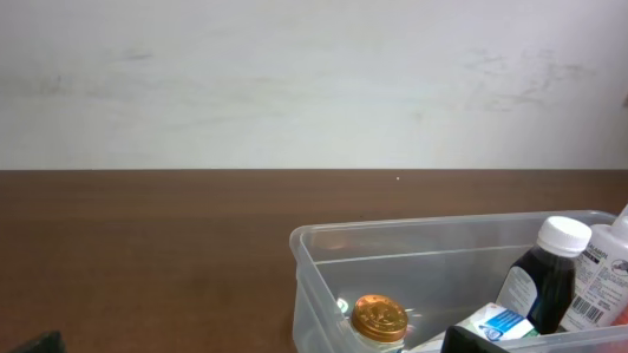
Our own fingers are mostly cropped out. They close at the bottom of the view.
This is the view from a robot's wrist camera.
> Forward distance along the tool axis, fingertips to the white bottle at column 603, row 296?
18.4cm.
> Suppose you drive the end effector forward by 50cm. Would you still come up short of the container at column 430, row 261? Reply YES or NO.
NO.
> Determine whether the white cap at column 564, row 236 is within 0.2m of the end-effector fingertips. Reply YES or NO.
NO.
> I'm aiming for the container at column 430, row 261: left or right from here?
Right.
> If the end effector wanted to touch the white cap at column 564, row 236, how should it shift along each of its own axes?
23.7cm right, 7.2cm down and 18.5cm forward.
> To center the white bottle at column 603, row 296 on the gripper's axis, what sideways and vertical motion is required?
29.0cm right and 13.0cm down.
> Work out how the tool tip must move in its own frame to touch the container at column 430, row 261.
15.5cm right, 11.7cm down and 21.8cm forward.
